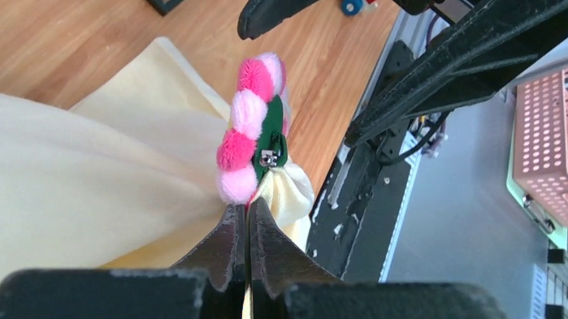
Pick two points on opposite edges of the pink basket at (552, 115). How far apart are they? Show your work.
Physical span ≈ 27.1 cm
Edges: (551, 75), (551, 215)
Span in the image = 215 - 75 = 140 px
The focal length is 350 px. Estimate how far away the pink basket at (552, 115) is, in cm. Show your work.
Distance = focal length * physical span / span in the image = 350 * 27.1 / 140 = 67.8 cm
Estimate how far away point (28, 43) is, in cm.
27.4
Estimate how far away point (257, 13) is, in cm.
13.2
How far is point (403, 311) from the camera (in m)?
0.033
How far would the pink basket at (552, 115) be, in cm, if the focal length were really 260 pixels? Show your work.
Distance = focal length * physical span / span in the image = 260 * 27.1 / 140 = 50.3 cm
